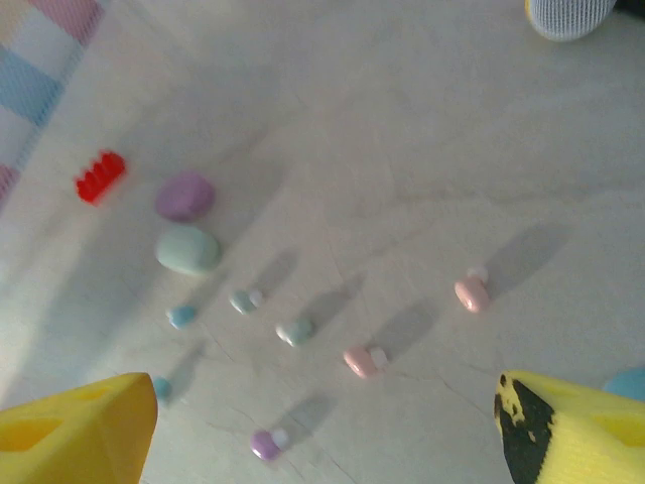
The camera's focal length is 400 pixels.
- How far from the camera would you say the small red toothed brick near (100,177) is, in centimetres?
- That's 46.8 centimetres.
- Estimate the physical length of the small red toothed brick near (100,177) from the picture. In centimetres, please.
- Maybe 6.9 centimetres.
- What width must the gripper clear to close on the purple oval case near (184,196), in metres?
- Approximately 0.054 metres.
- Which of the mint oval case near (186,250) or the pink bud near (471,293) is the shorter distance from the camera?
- The pink bud, I think.
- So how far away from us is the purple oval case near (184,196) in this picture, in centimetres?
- Approximately 36.8 centimetres.
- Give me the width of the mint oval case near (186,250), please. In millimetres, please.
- The mint oval case near (186,250): about 41 millimetres.
